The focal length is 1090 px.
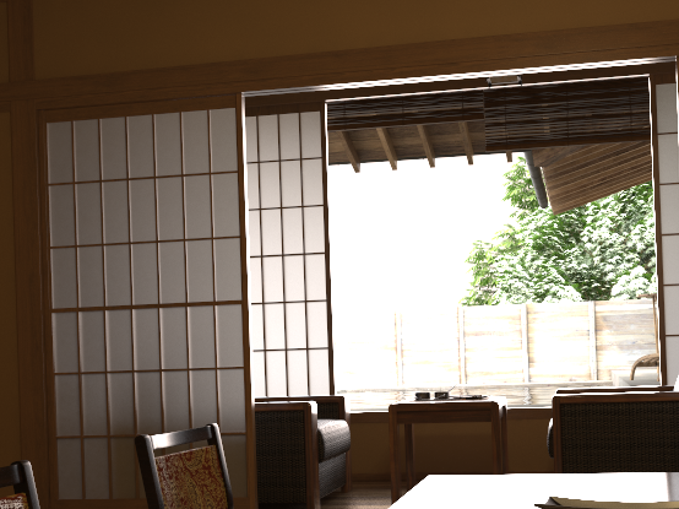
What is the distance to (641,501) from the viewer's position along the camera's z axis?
262 centimetres

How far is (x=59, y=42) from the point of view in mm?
5186

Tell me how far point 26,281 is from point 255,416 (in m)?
1.24

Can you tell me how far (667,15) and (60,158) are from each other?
5.87 meters

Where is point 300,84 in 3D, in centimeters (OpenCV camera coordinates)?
(-17, -75, 490)

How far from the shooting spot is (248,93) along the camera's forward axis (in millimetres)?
5006

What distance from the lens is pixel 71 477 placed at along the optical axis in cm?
866

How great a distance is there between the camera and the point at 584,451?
15.9 feet

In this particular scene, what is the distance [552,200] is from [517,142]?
418 centimetres

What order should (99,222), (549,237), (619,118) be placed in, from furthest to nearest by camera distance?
(549,237), (99,222), (619,118)

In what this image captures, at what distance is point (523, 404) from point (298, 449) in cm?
312

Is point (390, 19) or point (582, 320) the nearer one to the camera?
point (390, 19)

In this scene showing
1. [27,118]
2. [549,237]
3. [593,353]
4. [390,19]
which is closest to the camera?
[390,19]

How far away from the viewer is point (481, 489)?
295cm

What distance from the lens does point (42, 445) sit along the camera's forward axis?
503 cm

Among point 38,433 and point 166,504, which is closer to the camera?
point 166,504

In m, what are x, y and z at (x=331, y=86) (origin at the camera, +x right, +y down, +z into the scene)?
(-0.03, -0.74, 4.91)

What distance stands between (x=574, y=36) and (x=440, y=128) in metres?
3.22

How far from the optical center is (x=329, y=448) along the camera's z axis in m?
5.31

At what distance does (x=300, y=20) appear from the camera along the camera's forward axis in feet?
16.2

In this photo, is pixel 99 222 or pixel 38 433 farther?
pixel 99 222

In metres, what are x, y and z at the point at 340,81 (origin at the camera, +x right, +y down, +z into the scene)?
(0.00, -0.76, 4.86)

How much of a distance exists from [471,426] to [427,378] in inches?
244
